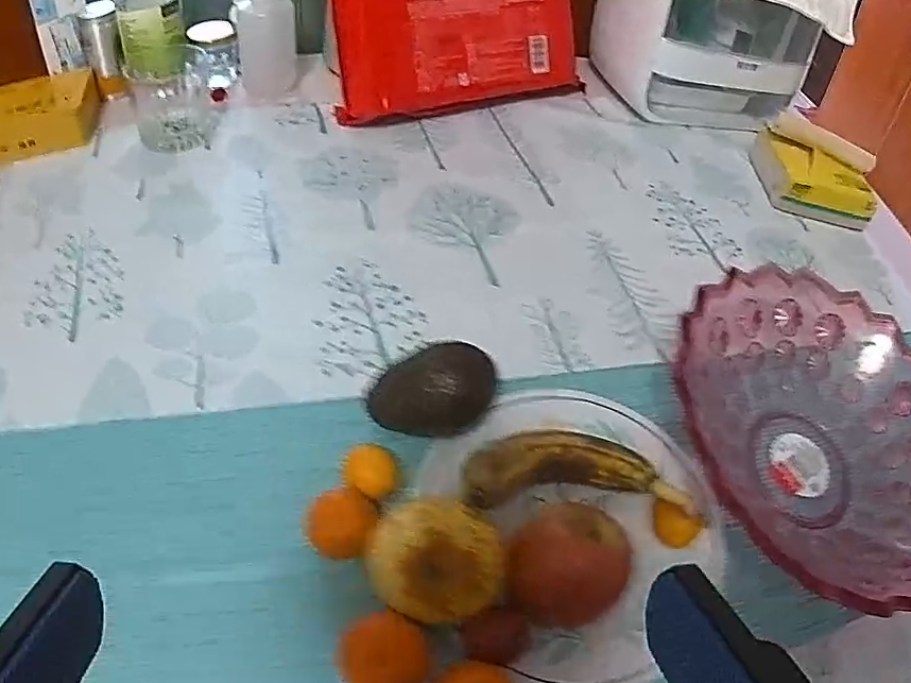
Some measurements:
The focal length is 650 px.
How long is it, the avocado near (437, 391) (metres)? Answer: 0.078 m
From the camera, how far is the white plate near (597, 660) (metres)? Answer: 0.328 m
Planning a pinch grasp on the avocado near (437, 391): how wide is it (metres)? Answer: 0.054 m
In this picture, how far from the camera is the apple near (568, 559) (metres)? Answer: 0.314 m
